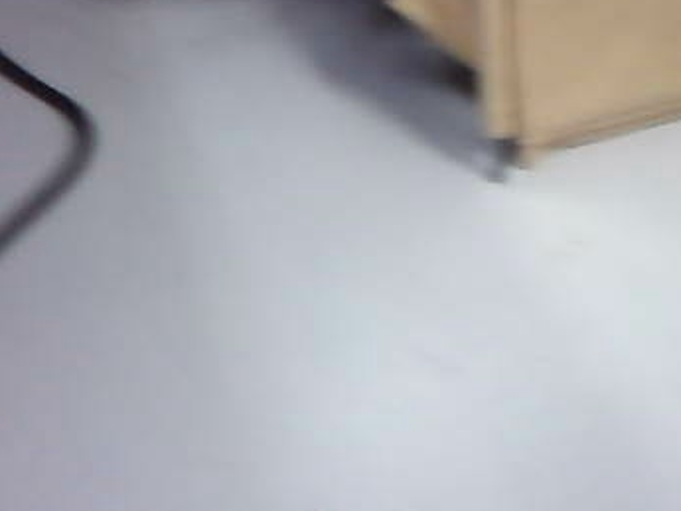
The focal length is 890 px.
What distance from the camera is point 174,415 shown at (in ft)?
0.790

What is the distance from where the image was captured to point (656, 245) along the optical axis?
0.303 metres

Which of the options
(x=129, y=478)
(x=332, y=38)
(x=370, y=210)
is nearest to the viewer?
(x=129, y=478)

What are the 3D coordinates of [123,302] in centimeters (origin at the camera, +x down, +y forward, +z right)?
(1.3, 26.4, -6.0)

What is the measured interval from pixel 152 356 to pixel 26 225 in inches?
2.46

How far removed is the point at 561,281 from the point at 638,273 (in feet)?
0.094

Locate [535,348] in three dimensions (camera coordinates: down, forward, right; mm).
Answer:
(28, 266, 58)

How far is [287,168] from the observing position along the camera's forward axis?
1.019 ft

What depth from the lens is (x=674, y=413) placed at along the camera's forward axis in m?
0.255

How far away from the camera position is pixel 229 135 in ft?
1.049

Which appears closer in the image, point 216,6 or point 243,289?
point 243,289

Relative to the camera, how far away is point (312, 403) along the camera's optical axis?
24.7cm

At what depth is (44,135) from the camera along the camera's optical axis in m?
0.309

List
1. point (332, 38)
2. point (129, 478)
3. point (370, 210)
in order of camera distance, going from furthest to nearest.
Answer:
point (332, 38), point (370, 210), point (129, 478)

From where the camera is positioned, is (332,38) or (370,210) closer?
(370,210)

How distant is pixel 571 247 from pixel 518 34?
7.5 cm

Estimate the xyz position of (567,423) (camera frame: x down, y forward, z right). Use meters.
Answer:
(0.047, 0.249, 0.063)

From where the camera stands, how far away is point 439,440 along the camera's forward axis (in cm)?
24.2

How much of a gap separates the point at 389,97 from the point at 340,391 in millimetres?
138

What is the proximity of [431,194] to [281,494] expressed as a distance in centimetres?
12.2

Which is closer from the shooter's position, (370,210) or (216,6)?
(370,210)

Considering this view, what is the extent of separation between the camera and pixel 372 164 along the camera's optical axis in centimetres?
31.7

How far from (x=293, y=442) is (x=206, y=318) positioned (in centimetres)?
4.7
